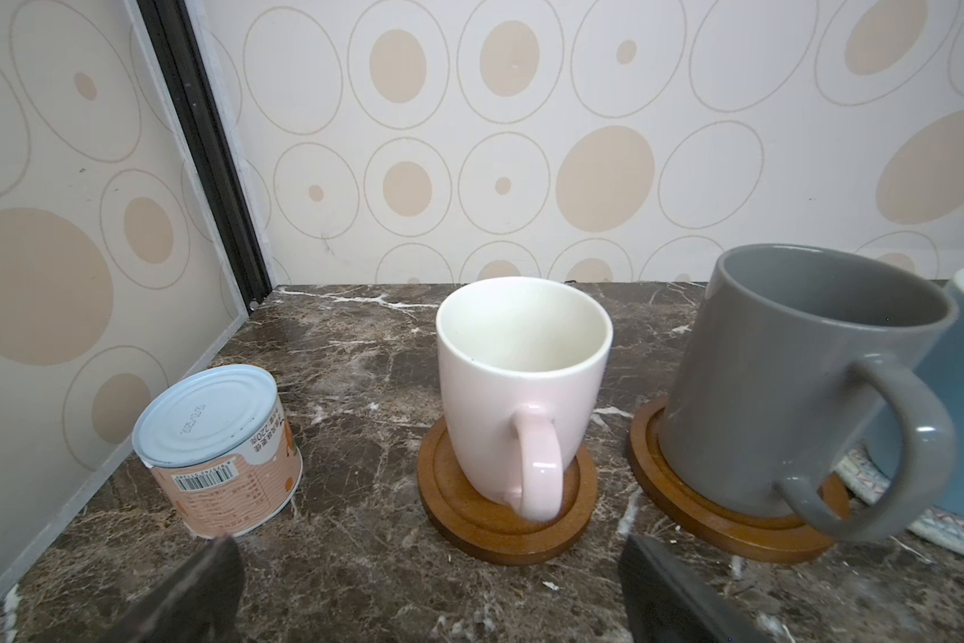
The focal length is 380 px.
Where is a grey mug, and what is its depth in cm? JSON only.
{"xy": [816, 326], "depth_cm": 14.9}
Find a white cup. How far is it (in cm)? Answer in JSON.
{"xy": [523, 331], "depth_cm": 21.8}
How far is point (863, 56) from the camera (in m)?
0.36
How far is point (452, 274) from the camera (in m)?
0.50
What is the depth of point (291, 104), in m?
0.42
